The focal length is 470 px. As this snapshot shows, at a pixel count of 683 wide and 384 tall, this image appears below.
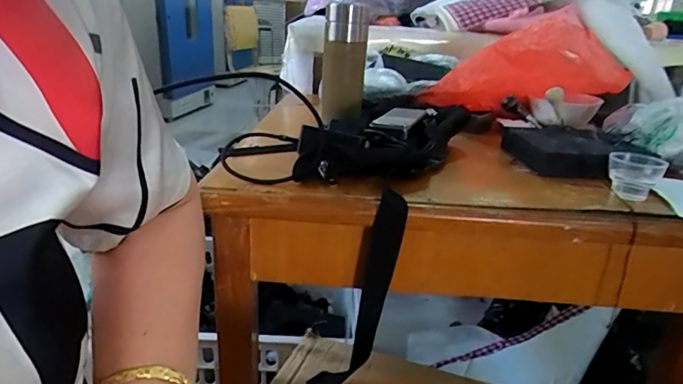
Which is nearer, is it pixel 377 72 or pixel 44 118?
pixel 44 118

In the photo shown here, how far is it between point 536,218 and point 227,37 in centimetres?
227.8

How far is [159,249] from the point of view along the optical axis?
1.087 ft

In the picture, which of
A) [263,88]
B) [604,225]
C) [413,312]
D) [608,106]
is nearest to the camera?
[604,225]

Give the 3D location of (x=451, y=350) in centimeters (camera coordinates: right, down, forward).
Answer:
(24.0, 34.5, 102.4)

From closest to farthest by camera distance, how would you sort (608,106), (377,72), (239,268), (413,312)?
(239,268) → (377,72) → (608,106) → (413,312)

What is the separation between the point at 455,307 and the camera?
1.282 metres

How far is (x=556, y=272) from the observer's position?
502 millimetres

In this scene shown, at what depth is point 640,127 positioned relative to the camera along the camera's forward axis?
610 millimetres

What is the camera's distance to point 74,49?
196mm

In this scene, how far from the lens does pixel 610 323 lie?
95.8 cm

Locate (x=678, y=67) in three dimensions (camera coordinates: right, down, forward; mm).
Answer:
(736, -273, 1031)

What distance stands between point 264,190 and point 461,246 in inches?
8.57

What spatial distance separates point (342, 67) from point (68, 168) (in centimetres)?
57.4

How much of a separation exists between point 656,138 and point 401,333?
683 millimetres

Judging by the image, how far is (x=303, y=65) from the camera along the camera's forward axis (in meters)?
1.043

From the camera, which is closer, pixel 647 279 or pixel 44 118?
pixel 44 118

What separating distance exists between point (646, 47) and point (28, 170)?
111.9 centimetres

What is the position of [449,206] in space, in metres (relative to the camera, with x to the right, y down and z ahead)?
(0.111, 0.015, 0.483)

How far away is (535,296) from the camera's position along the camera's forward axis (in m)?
0.528

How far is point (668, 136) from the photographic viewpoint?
23.70 inches

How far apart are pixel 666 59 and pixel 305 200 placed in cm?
93.5

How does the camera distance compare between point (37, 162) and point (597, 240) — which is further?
point (597, 240)
